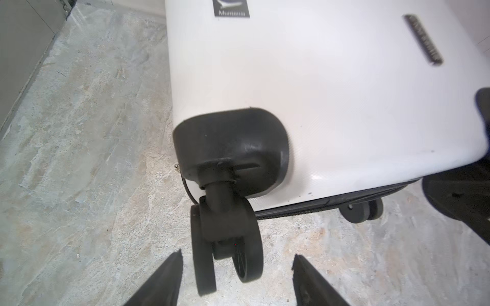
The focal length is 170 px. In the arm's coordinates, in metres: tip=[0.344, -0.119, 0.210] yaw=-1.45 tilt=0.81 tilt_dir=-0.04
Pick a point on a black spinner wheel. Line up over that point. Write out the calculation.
Black spinner wheel: pixel (228, 238)
Spot straight below the gripper: (230, 255)
Gap right in the image ≈ -0.004 m
Gap up in the image ≈ 0.010 m
Image right, in the arm's axes = (cos(yaw), sin(yaw)) = (cos(-1.45), sin(-1.45)) = (0.121, -0.993)
Image up, in the arm's axes = (-sin(yaw), cos(yaw)) = (0.993, 0.121)
Move = gap right × image right + gap up × image up = -0.004 × (0.121, -0.993) + 0.010 × (0.993, 0.121) = (0.009, 0.005) m
Target = tip + move = (0.344, -0.119) + (0.009, 0.005) = (0.353, -0.114) m
Distance to move = √(0.009² + 0.005²) = 0.010 m
Lined up to begin with (within 0.02 m)? 0.010 < 0.02, so yes
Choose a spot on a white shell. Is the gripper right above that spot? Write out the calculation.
White shell: pixel (318, 92)
Spot straight below the gripper: (230, 255)
Gap right in the image ≈ 0.057 m
Gap up in the image ≈ 0.100 m
Image right, in the arm's axes = (cos(yaw), sin(yaw)) = (cos(-1.45), sin(-1.45)) = (0.121, -0.993)
Image up, in the arm's axes = (-sin(yaw), cos(yaw)) = (0.993, 0.121)
Move = gap right × image right + gap up × image up = 0.057 × (0.121, -0.993) + 0.100 × (0.993, 0.121) = (0.106, -0.045) m
Target = tip + move = (0.344, -0.119) + (0.106, -0.045) = (0.450, -0.164) m
Distance to move = √(0.106² + (-0.045)²) = 0.115 m
Lined up (within 0.02 m)? 0.115 ≥ 0.02, so no
